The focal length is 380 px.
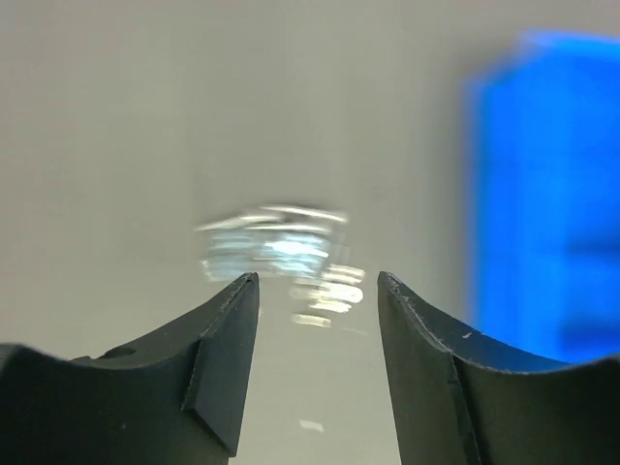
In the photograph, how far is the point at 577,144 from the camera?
14.67 inches

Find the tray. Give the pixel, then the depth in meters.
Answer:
(551, 195), 0.277 meters

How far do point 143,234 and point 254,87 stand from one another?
15.0 cm

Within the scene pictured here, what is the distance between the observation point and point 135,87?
0.295 meters

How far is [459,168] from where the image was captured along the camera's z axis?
35.2cm

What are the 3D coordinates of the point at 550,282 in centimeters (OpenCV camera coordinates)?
(17.4, 3.6, 27.6)

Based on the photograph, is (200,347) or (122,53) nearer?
(200,347)

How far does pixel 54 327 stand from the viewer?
28.5 centimetres

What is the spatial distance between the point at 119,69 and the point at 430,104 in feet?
0.867

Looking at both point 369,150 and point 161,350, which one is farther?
point 369,150

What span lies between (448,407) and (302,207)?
10.36 inches

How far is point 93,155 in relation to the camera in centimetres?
29.0

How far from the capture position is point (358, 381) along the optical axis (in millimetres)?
334

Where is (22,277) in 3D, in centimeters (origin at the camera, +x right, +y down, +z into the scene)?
(-21.9, 3.3, 28.1)

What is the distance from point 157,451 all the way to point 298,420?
0.946ft

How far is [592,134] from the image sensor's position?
37.6 centimetres

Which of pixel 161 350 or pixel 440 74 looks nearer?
pixel 161 350

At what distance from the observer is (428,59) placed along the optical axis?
13.53 inches
